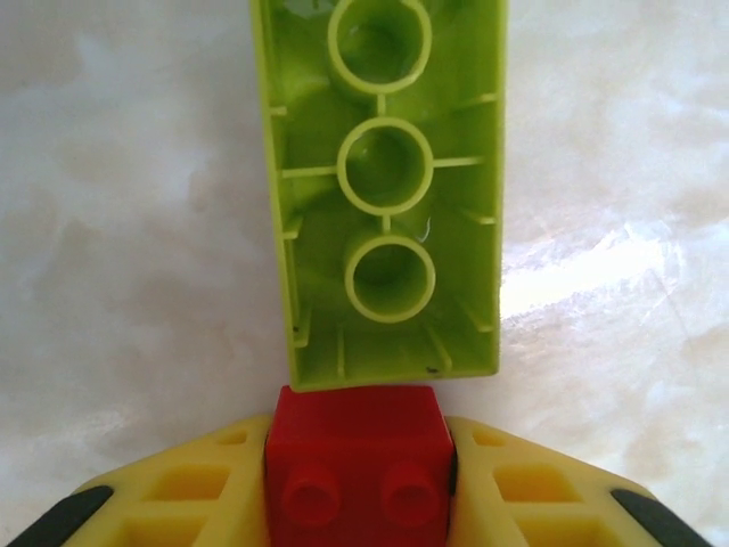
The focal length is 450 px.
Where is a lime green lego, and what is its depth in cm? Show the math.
Location: (383, 90)
Edge pixels: (271, 195), (500, 195)
Span in the image = 500 - 271 = 229 px
Actual span ~ 3.1 cm
Distance from the camera = focal length * actual span / span in the image = 450 * 3.1 / 229 = 6.1 cm
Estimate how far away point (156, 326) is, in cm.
8.7
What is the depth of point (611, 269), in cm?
8.9
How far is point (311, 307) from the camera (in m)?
0.084
